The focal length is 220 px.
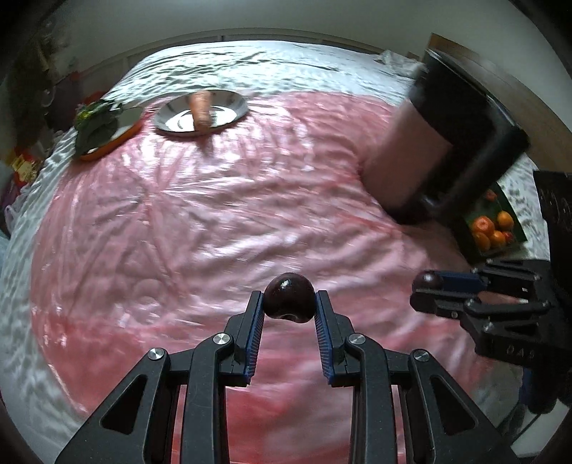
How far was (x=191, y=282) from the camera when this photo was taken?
18.8 cm

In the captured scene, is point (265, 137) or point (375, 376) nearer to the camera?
point (375, 376)

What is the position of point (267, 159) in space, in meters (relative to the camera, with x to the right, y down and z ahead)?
(-0.026, -0.108, 0.279)

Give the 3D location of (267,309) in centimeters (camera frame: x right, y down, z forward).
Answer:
(-1.1, 3.6, 10.9)

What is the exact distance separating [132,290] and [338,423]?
0.726 ft

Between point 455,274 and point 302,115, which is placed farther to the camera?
point 302,115

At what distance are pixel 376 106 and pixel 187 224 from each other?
0.49m

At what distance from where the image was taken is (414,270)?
0.22 metres

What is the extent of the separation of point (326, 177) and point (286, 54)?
0.81 meters

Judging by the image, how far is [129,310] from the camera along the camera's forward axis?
6.46 inches

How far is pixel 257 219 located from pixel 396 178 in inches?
7.25

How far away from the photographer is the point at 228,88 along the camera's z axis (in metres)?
0.41

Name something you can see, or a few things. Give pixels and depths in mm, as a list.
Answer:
- steel plate [229,111]: 371 mm
- dark purple plum [289,298]: 105 mm
- orange plate [118,139]: 271 mm
- carrot [201,109]: 292 mm

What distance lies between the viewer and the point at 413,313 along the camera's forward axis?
0.19 meters

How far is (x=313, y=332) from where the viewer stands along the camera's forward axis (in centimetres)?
17.2

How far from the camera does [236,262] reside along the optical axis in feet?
0.66

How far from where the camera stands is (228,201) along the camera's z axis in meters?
0.24

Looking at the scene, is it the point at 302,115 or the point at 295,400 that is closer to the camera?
the point at 295,400
